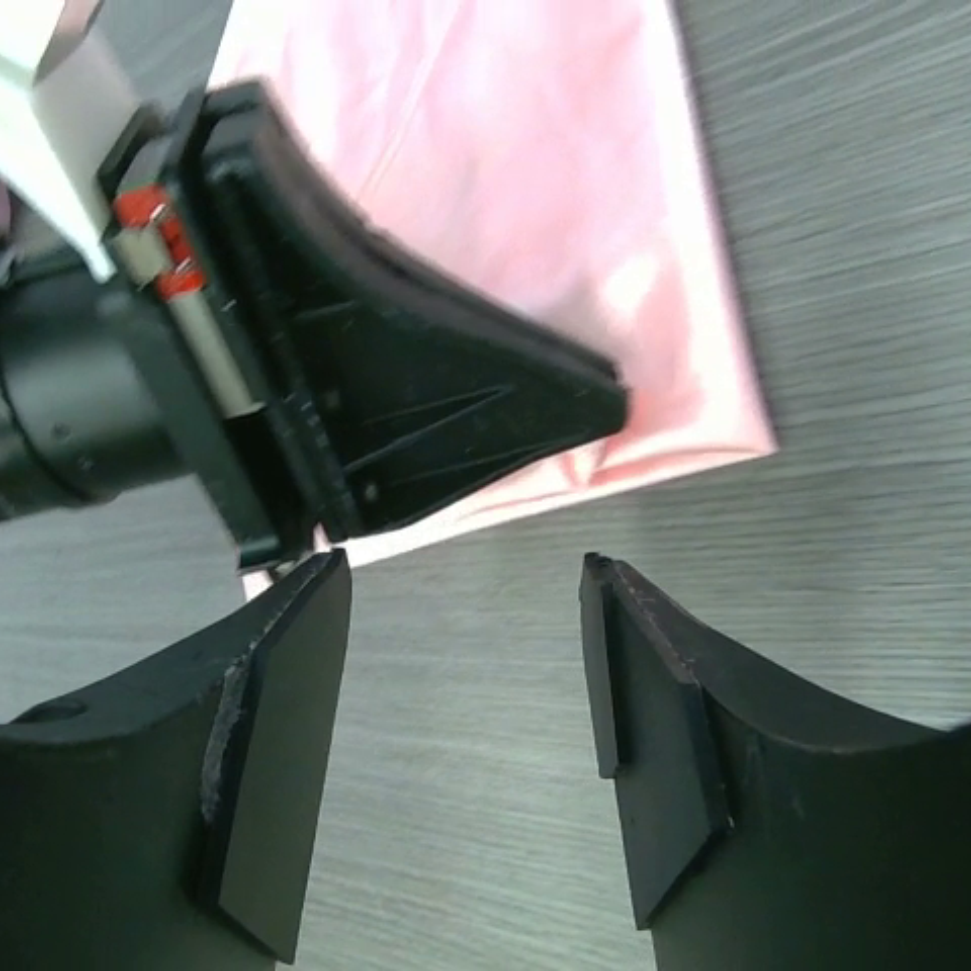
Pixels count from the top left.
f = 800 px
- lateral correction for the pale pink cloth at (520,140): Right.
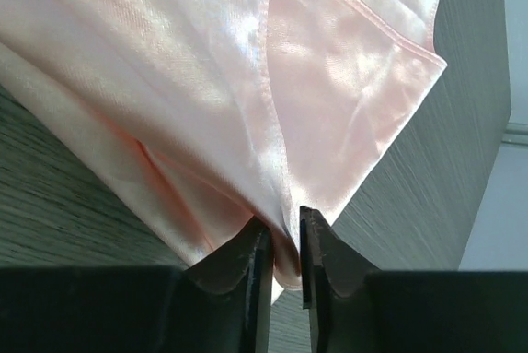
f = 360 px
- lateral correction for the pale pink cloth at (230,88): Left.
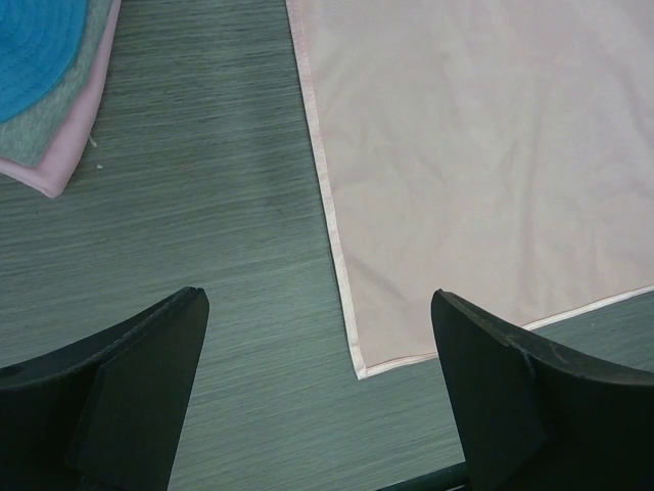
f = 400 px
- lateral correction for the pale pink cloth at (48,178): Left.
